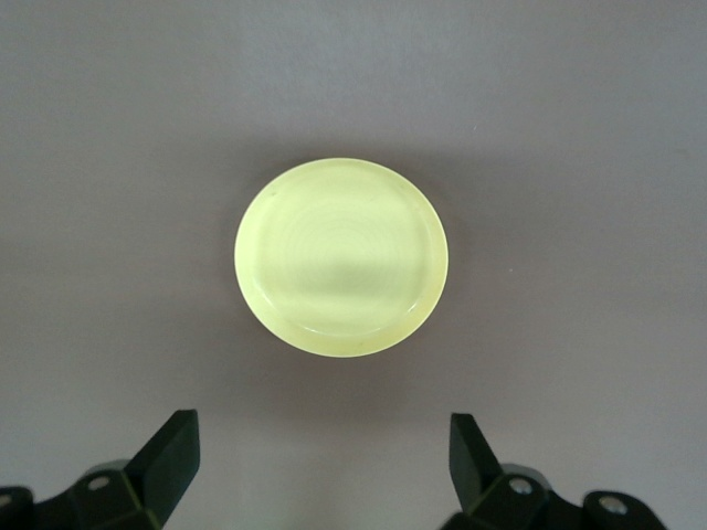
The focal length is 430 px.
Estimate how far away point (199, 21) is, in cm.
32.1
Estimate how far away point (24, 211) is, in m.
0.372
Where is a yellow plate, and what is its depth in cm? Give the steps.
Pixel: (343, 242)
Opposite edges: (234, 257), (446, 257)
Apparent size = 446 - 234 = 212 px
Actual size ≈ 18.8 cm
Depth = focal length * actual size / apparent size = 430 * 18.8 / 212 = 38.1 cm
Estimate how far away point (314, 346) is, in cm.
41.2
